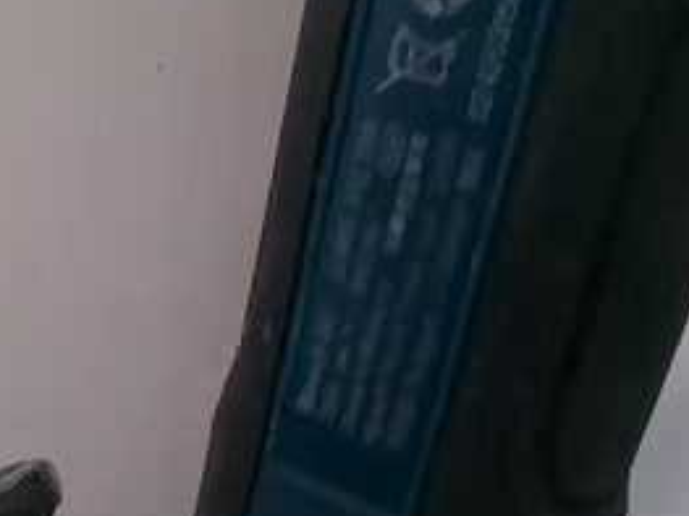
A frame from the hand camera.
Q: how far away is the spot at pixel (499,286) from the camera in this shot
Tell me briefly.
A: The depth of the spot at pixel (499,286) is 3.0 inches.
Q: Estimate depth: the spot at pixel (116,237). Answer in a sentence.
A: The distance from the camera to the spot at pixel (116,237) comes out to 4.2 inches.
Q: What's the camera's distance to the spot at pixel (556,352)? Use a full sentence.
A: The spot at pixel (556,352) lies at roughly 3.1 inches from the camera.
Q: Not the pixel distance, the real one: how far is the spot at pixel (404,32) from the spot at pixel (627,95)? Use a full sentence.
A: The straight-line distance between the spot at pixel (404,32) and the spot at pixel (627,95) is 0.6 inches.
